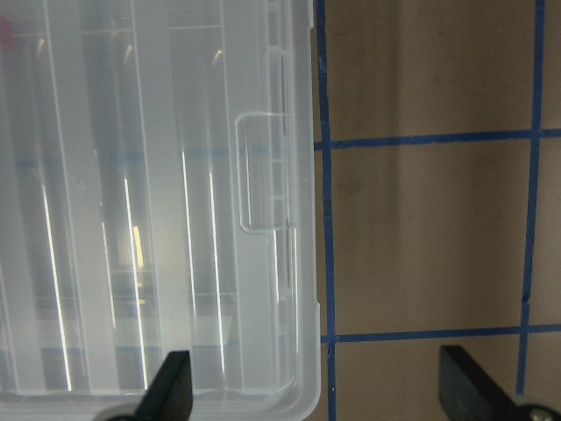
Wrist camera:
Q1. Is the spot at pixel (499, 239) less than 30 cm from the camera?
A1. No

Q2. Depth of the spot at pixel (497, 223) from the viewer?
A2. 47.7 cm

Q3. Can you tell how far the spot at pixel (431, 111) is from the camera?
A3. 45.6 cm

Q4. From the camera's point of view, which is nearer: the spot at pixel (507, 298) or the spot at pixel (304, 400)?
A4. The spot at pixel (304, 400)

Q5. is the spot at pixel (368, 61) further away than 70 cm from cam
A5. No

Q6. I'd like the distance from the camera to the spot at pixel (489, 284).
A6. 49.0 cm

